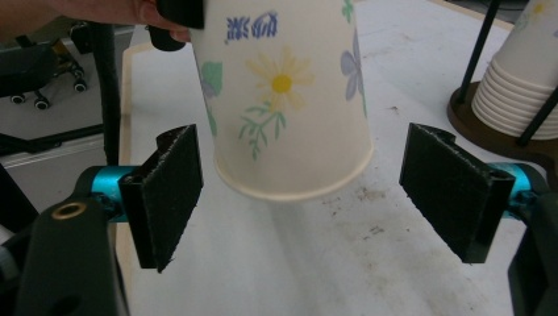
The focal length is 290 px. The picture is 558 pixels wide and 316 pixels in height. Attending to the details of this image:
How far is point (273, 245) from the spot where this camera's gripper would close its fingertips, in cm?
9.7

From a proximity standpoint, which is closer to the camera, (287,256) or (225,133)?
(225,133)

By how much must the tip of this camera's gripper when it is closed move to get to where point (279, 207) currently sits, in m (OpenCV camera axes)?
(-0.008, 0.031, 0.102)

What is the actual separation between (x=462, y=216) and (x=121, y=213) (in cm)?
9.3

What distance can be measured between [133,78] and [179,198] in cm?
35.6

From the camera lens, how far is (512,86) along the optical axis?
217 millimetres

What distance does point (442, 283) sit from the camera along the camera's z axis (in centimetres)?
16.6

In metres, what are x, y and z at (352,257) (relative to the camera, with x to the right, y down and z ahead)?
(0.047, 0.064, 0.183)

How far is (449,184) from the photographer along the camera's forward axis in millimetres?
84

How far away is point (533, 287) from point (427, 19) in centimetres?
48.8

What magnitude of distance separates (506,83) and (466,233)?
206 millimetres

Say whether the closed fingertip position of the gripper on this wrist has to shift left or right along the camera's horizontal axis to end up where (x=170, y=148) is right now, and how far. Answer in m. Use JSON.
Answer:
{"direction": "left", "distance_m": 0.042}

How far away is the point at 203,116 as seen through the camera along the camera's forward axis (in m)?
0.305

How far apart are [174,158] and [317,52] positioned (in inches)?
2.20

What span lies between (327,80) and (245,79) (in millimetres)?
27

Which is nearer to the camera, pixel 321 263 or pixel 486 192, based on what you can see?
pixel 486 192

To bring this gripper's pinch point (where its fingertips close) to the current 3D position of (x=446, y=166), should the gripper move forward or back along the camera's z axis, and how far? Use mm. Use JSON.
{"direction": "back", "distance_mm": 27}

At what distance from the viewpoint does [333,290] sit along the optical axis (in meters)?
0.169

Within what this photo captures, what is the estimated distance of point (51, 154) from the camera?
1.331m

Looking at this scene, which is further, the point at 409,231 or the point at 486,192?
the point at 409,231

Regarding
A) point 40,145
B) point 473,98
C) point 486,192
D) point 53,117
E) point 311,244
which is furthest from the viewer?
point 53,117

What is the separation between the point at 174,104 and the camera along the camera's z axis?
0.327 metres

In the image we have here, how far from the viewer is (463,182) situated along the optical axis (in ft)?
0.254

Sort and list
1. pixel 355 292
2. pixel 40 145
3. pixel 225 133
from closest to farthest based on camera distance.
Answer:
pixel 225 133, pixel 355 292, pixel 40 145

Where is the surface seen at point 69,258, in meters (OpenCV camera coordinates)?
(-0.039, 0.019, 0.053)

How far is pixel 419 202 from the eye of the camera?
0.101 m

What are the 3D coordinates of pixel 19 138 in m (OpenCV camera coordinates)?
(-1.212, -0.087, 1.327)
